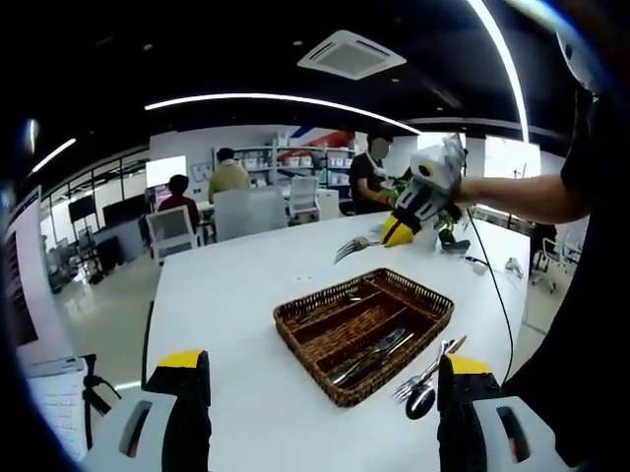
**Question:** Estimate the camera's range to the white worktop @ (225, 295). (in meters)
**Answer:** 0.549 meters

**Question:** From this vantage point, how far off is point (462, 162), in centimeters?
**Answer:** 24.3 centimeters

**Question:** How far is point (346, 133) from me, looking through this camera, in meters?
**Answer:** 5.158 meters

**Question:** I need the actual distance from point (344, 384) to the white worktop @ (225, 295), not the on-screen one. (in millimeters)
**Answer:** 421 millimeters

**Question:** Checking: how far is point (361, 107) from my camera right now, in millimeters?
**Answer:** 3864 millimeters

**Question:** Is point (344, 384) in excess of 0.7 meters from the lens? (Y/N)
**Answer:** N

